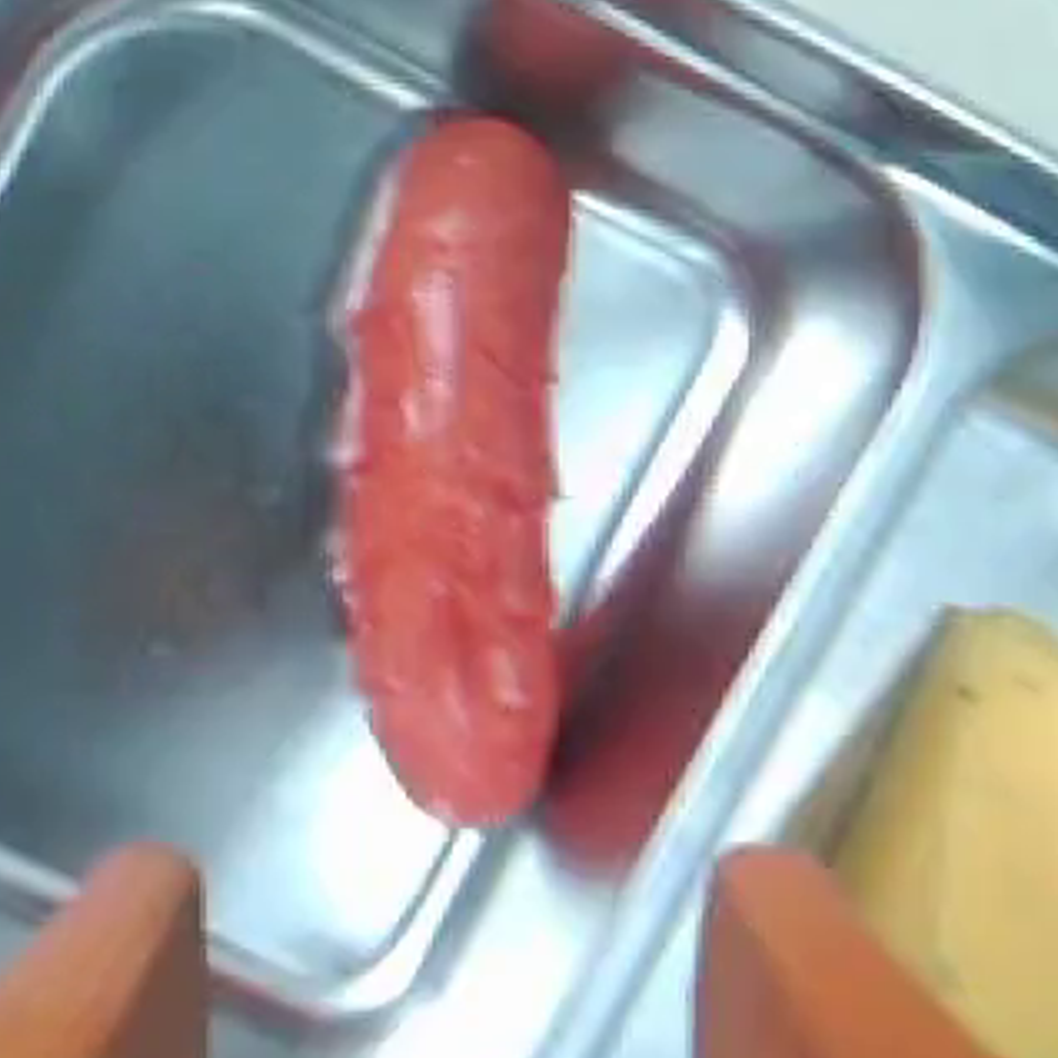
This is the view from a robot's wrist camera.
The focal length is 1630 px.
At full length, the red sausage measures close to 9 cm.
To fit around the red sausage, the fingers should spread 3 cm.
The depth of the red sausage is 21 cm.
